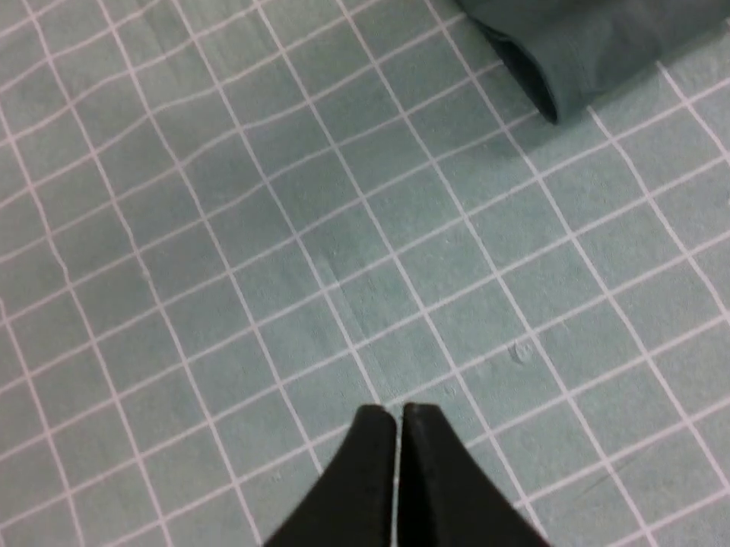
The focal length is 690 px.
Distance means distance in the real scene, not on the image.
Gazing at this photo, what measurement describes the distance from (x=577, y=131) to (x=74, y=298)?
1.058ft

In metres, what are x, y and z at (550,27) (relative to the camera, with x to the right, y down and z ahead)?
(0.103, -0.136, 0.379)

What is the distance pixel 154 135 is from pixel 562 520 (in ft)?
1.104

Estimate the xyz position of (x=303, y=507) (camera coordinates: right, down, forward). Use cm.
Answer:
(-0.7, 2.7, 8.1)

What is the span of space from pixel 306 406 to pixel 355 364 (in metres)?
0.037

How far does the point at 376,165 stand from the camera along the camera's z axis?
416 mm

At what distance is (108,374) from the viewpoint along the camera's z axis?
42.0cm

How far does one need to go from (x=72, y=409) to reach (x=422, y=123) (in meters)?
0.273

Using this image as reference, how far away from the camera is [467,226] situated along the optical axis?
39.9 cm

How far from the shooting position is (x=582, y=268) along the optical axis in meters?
0.383

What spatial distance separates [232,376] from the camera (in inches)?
15.98

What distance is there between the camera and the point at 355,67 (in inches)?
17.01

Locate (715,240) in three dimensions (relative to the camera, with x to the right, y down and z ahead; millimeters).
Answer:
(193, -18, 374)

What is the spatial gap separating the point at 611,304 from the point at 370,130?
6.90 inches

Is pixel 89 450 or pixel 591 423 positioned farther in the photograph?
pixel 89 450

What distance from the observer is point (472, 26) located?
42.4 cm

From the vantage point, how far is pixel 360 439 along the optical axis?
0.333ft

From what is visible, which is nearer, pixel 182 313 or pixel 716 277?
pixel 716 277

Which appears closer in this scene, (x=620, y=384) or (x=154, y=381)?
(x=620, y=384)

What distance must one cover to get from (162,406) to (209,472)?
1.94 inches

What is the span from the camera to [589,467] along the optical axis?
1.184ft
